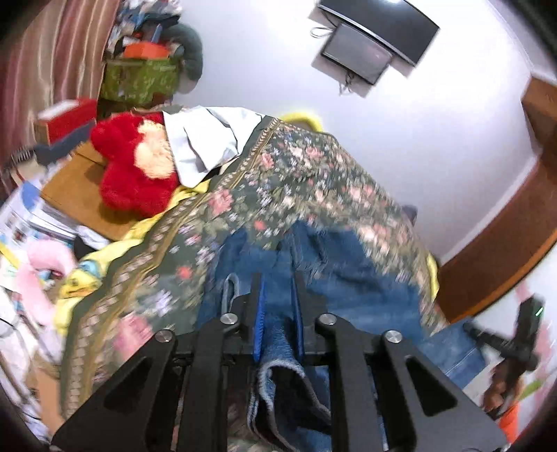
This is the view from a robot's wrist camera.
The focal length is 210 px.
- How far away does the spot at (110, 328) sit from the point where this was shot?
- The depth is 16.5 cm.
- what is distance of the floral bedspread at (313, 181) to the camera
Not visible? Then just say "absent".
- 63.6 cm, roughly.
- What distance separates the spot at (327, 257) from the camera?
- 42.0 cm, roughly.
